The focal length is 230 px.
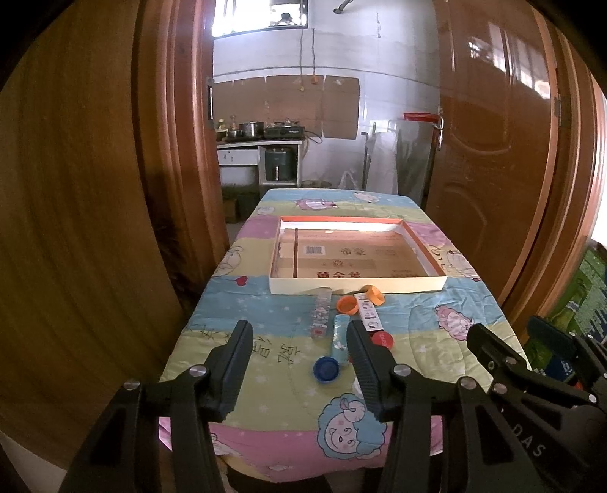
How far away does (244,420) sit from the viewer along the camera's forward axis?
0.647 feet

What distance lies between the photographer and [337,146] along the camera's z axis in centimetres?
205.4

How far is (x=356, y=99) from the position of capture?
1781 mm

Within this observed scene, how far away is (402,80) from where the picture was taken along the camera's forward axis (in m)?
1.592

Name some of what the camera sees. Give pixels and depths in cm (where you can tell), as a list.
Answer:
- red cap (383, 338): 27.3 cm
- blue tube (338, 336): 28.4 cm
- shallow cream box (357, 285): 34.9 cm
- blue cap (326, 369): 24.4 cm
- printed white carton (368, 313): 31.4 cm
- clear tube (321, 317)

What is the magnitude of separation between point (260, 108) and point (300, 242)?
2084 millimetres

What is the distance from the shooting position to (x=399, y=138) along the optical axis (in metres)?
1.871

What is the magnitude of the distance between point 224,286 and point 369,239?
31.8 cm

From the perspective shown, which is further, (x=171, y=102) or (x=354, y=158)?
(x=354, y=158)

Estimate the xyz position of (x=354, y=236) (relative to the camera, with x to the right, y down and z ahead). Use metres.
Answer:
(0.119, -0.065, 0.509)

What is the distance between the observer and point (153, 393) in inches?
2.48

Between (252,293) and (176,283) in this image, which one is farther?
(252,293)

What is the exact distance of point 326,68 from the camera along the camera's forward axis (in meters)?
1.616

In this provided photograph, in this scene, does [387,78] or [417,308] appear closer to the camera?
[417,308]

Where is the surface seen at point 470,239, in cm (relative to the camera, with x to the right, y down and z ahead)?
(68.9, -10.4, 75.8)

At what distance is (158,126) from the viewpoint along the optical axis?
0.754ft

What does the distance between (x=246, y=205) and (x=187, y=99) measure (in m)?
1.865

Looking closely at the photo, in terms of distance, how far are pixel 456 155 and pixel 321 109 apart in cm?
152.0
